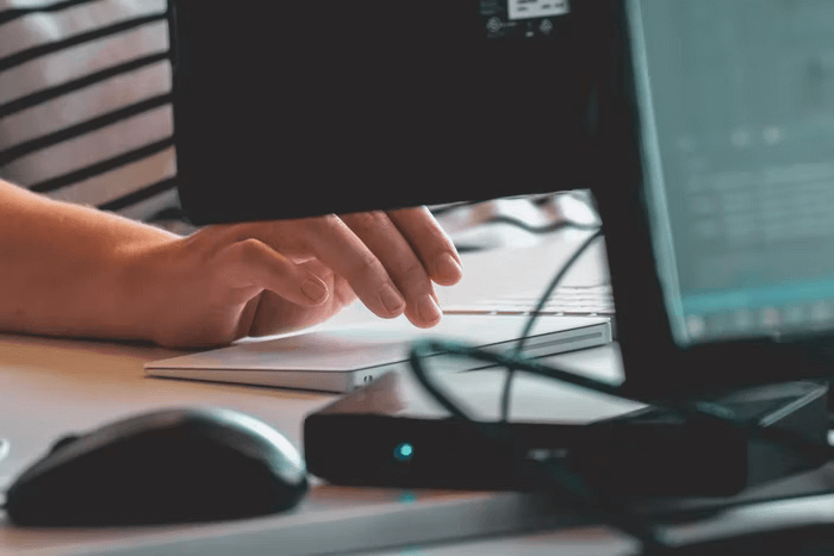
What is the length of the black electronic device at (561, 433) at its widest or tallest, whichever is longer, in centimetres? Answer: It's 17.0cm long.
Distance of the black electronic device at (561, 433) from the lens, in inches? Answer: Its depth is about 21.0in.
